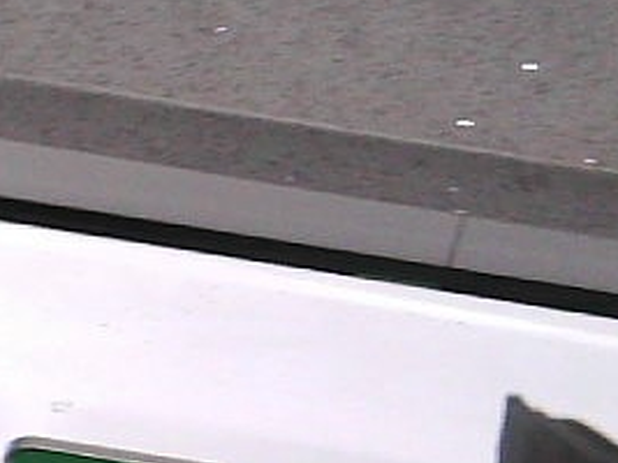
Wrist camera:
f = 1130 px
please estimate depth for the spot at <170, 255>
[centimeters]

Approx. 59.6 centimetres

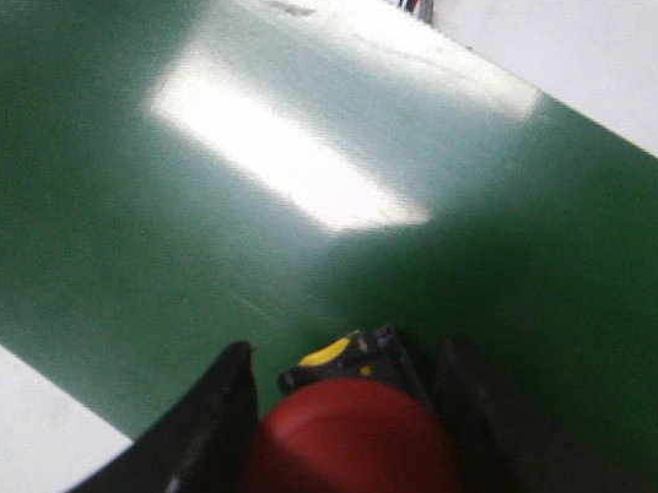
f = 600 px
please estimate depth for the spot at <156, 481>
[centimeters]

Approx. 7.2 centimetres

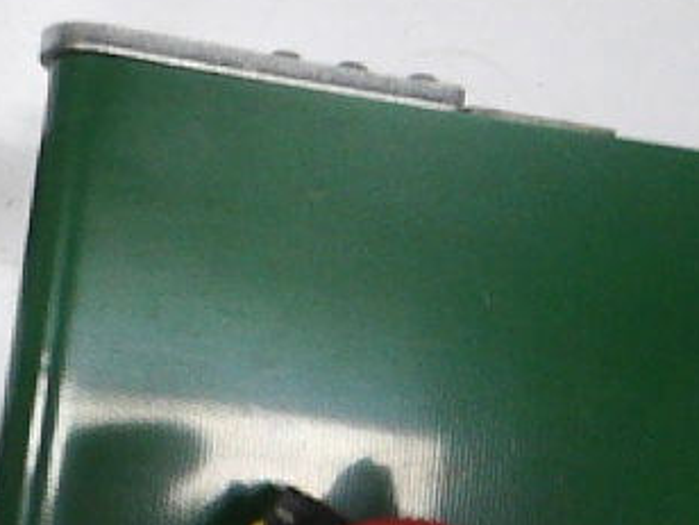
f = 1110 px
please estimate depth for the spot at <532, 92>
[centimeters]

Approx. 29.9 centimetres

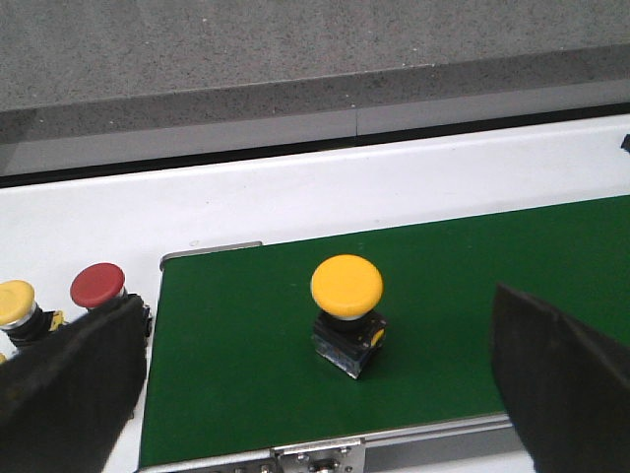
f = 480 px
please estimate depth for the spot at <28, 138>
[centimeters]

Approx. 50.4 centimetres

